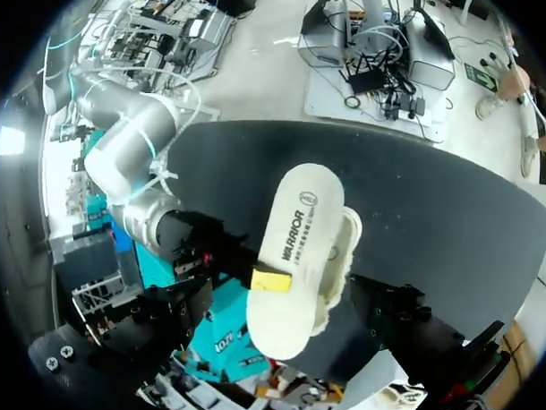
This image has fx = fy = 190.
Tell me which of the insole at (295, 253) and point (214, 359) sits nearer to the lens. The insole at (295, 253)
